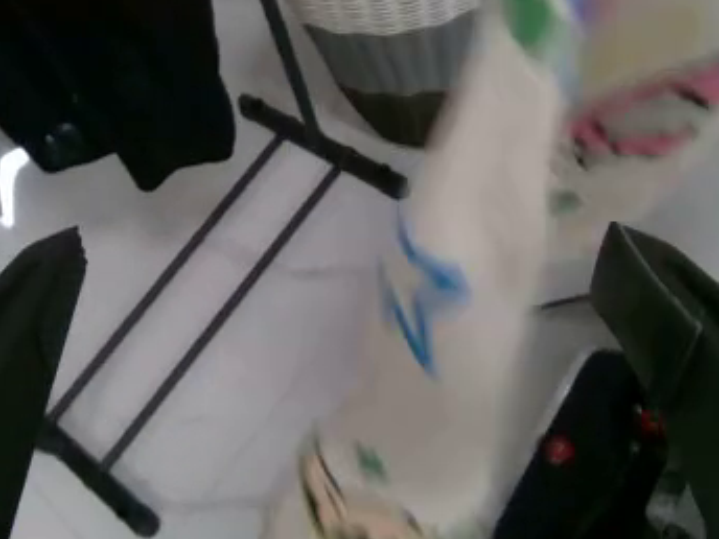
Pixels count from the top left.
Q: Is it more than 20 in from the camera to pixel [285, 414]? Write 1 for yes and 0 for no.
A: 1
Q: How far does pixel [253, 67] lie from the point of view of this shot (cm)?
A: About 139.8 cm from the camera.
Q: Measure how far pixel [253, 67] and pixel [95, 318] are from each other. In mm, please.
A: Around 608 mm, point to point.
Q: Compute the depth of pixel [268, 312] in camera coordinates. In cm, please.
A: About 117.9 cm.
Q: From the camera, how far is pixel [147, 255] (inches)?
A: That's 49.3 in.
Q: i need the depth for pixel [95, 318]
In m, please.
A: About 1.209 m.
